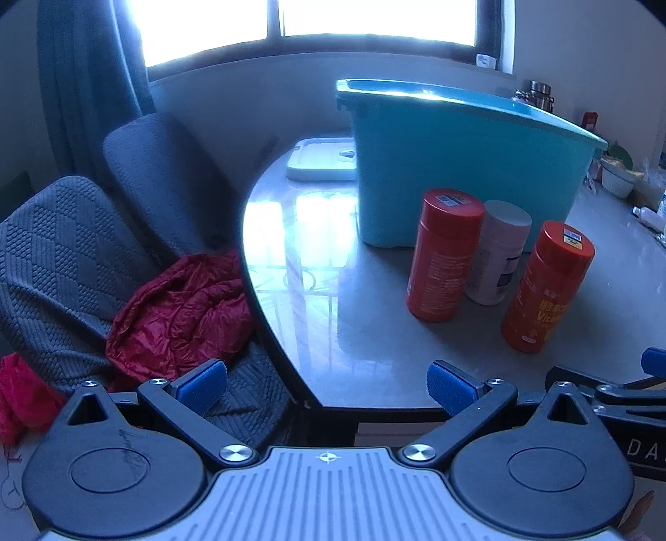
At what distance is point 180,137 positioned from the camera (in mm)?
828

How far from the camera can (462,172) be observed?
10.97 inches

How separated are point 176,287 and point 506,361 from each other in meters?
0.662

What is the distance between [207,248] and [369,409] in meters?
0.738

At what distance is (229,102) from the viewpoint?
830mm

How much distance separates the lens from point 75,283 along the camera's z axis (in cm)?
46.6

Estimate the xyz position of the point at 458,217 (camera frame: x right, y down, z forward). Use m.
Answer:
(0.090, -0.048, 0.204)

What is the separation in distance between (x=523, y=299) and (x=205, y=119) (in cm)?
102.1

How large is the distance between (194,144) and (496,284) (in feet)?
3.209

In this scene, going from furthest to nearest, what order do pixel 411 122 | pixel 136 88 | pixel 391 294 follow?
pixel 136 88, pixel 391 294, pixel 411 122

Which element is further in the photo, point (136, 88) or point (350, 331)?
point (136, 88)

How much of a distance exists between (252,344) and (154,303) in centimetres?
23.6

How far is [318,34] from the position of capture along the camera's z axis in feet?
2.570

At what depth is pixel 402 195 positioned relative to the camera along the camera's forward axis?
0.308 meters

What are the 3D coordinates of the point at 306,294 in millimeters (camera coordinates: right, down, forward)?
(-23, 7, 307)

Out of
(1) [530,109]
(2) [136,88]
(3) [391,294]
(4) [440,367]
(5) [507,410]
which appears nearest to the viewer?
(5) [507,410]

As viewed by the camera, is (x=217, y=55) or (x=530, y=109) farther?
(x=217, y=55)

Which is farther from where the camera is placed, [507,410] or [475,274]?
[475,274]

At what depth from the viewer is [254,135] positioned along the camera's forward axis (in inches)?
35.54

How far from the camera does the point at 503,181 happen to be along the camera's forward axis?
0.920 feet

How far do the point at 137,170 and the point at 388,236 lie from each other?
2.173 ft

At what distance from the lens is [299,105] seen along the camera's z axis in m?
0.833

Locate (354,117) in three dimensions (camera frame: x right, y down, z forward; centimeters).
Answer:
(2.2, -15.6, 25.9)
